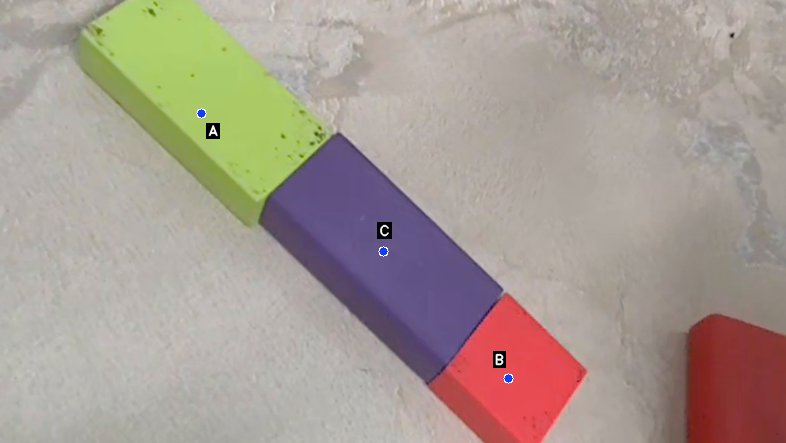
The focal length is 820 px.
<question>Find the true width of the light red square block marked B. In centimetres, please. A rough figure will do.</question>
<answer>3 centimetres</answer>
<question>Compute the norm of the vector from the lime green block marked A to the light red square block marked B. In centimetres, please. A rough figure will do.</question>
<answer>10 centimetres</answer>
